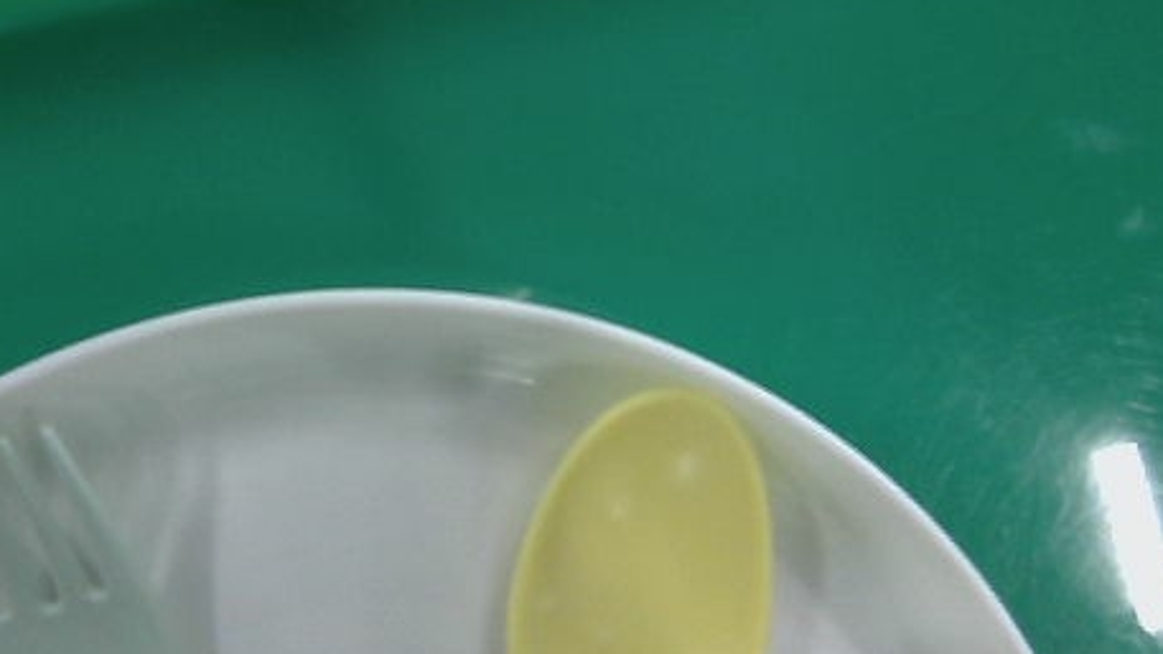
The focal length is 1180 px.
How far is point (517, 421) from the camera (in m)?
0.157
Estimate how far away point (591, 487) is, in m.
0.153
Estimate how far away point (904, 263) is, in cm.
16.7
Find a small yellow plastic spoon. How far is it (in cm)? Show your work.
Pixel: (640, 614)
Edge pixels: (507, 638), (767, 638)
Size in pixels = 767 - 507 = 260 px
True size ≈ 3.4 cm
Distance = focal length · true size / size in pixels = 1180 · 3.4 / 260 = 15.4 cm
